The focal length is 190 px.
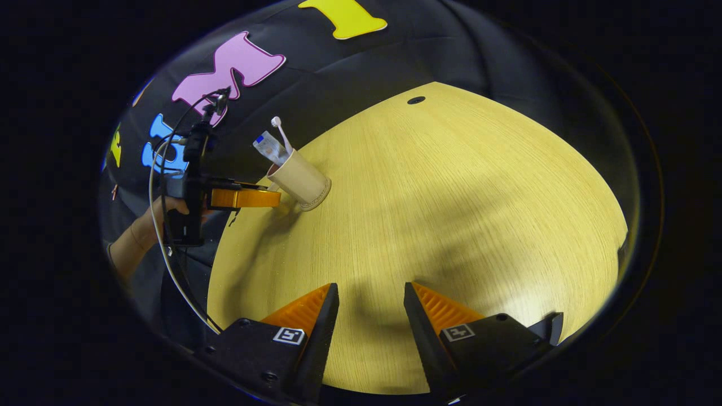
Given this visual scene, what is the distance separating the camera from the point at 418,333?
81 millimetres

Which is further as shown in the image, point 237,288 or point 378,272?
point 237,288

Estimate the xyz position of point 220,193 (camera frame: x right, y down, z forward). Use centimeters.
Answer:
(-21.7, -2.4, 21.6)

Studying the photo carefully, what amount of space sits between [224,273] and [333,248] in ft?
1.653

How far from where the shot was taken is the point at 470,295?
0.389ft

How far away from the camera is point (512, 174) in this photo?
152mm

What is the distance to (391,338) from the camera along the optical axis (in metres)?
0.130

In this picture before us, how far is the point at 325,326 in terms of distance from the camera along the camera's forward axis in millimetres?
85

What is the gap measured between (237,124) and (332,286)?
2.005 ft

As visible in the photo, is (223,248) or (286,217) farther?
(223,248)

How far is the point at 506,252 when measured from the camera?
0.392ft

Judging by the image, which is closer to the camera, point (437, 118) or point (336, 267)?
point (336, 267)

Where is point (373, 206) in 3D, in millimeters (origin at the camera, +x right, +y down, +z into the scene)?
(16, -2, 250)

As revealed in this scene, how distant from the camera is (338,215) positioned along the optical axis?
0.283 meters

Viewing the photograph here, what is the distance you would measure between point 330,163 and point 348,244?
24.4 centimetres

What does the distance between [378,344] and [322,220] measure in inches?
8.89

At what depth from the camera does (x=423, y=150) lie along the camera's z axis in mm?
260
